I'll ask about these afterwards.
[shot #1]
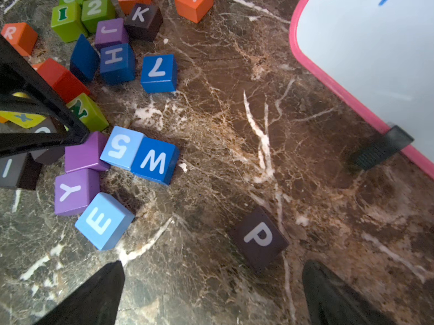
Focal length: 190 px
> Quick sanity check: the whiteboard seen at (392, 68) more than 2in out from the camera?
Yes.
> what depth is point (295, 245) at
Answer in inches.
About 5.4in.
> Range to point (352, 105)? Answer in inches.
About 5.4in.
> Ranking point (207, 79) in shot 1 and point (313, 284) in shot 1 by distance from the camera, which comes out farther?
Point (207, 79) in shot 1.
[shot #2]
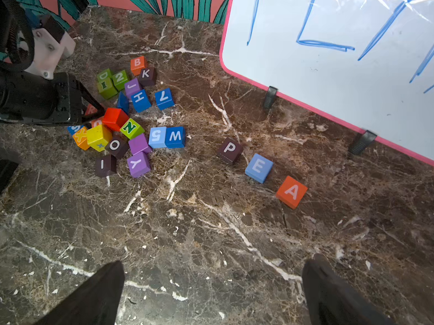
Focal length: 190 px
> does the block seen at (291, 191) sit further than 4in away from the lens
Yes.
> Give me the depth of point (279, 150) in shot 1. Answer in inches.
About 6.2in.
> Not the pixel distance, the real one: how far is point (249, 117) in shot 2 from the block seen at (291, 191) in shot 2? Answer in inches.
About 5.3in.
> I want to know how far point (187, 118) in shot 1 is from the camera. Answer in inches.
About 6.8in.
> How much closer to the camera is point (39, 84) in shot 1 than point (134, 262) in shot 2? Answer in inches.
6.3in.
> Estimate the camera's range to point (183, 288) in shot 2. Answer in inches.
About 9.4in.
